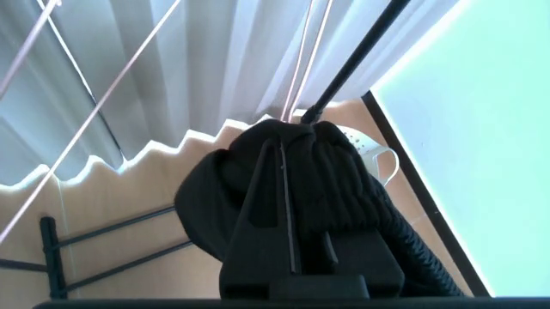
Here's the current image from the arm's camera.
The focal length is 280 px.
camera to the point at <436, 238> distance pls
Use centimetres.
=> Roughly 153.7 cm from the viewpoint.
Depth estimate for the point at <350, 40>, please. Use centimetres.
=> Approximately 111.7 cm.
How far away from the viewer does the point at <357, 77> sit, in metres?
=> 1.507 m or so.
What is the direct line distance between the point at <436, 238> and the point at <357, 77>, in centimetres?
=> Approximately 98.2 cm.
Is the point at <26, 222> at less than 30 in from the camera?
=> no
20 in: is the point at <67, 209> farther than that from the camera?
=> yes
